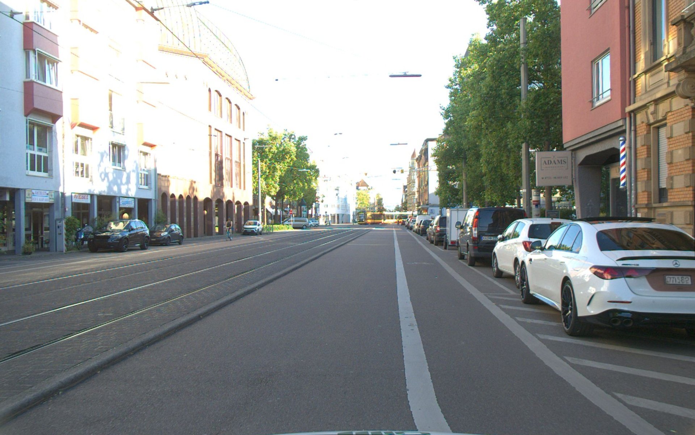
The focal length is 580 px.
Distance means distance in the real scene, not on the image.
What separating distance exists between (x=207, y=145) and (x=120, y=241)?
25.4 m

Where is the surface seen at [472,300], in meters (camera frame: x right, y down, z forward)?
(2.21, 1.53, 10.82)

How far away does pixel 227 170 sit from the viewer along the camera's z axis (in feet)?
210

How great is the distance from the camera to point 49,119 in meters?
30.4

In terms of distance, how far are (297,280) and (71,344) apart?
7.48 meters

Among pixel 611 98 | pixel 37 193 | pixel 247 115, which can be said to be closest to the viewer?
pixel 611 98

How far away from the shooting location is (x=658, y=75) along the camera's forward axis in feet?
51.0

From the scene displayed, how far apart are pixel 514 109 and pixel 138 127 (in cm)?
2525

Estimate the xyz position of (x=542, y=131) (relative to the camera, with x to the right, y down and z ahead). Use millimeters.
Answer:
(9247, -3862, 28540)

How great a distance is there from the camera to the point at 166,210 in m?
46.1

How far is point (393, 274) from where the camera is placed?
1557 cm

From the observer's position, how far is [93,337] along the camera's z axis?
7323 millimetres

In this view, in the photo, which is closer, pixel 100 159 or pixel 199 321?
pixel 199 321

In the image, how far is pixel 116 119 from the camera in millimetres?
37850

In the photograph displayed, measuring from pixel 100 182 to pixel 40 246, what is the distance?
496 centimetres

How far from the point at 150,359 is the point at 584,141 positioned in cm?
1832

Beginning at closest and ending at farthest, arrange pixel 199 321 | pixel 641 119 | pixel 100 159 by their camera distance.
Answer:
pixel 199 321 < pixel 641 119 < pixel 100 159

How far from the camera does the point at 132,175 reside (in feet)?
131

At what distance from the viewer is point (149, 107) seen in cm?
4216

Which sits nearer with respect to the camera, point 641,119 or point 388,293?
point 388,293

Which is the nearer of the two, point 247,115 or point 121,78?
point 121,78

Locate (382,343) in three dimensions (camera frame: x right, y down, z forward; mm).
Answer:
(365, 1518, 7202)

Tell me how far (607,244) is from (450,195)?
62.2 meters
